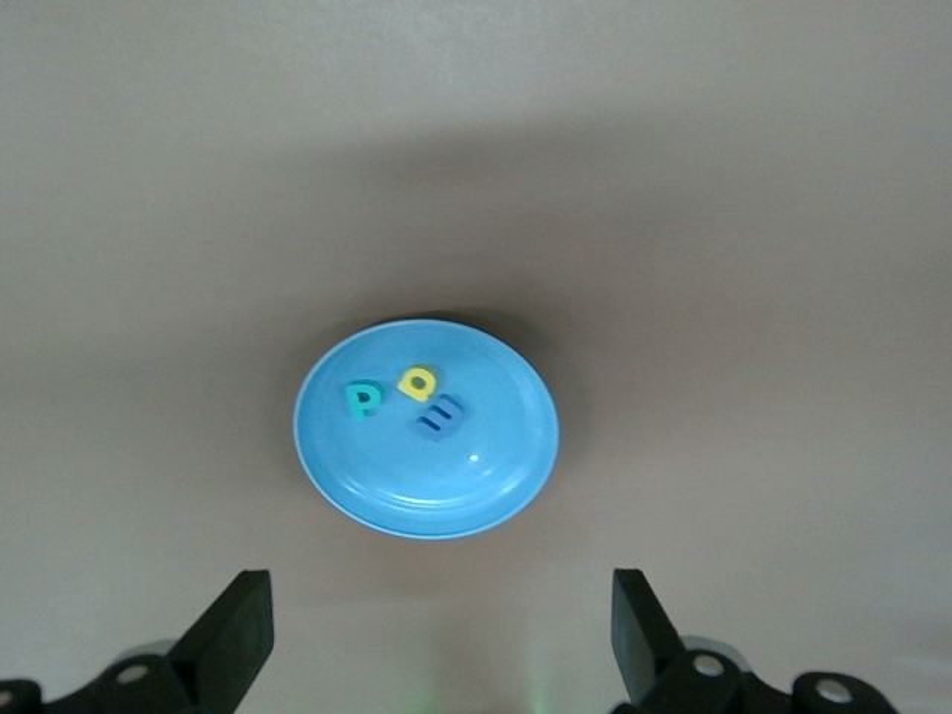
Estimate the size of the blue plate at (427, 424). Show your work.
Actual size ≈ 19.6 cm
Edges: (295, 429), (557, 429)
Apparent size = 557 - 295 = 262 px
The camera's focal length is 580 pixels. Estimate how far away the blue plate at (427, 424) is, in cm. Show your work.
Distance = focal length × actual size / apparent size = 580 × 19.6 / 262 = 43.4 cm
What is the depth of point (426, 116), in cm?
35.3
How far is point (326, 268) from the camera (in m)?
0.40
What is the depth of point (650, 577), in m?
0.54
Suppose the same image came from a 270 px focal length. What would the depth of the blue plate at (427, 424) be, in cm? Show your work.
Distance = focal length × actual size / apparent size = 270 × 19.6 / 262 = 20.2 cm
